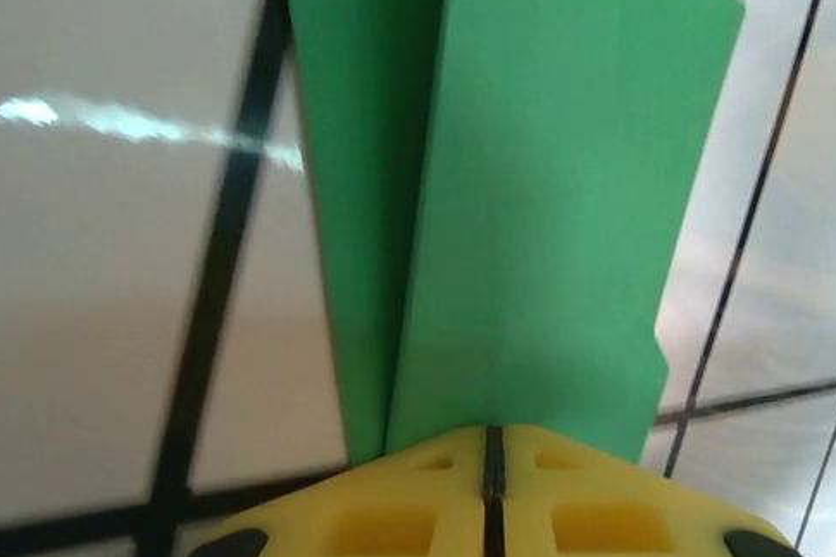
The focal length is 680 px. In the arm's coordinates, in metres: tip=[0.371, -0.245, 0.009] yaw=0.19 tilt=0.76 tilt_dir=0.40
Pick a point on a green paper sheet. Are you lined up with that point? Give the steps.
Green paper sheet: at (588, 38)
Spot straight below the gripper: (486, 448)
Error right in the picture ≈ 0.014 m
Error up in the picture ≈ 0.055 m
Picture right, in the arm's axes = (cos(yaw), sin(yaw)) = (cos(0.19), sin(0.19)) = (0.982, 0.189)
Picture up, in the arm's axes = (-sin(yaw), cos(yaw)) = (-0.189, 0.982)
Move = error right × picture right + error up × picture up = 0.014 × (0.982, 0.189) + 0.055 × (-0.189, 0.982) = (0.003, 0.057) m
Goal = tip + move = (0.371, -0.245) + (0.003, 0.057) = (0.374, -0.188) m
Length of the move = √(0.003² + 0.057²) = 0.057 m
Lined up (within 0.02 m)? 0.057 ≥ 0.02, so no
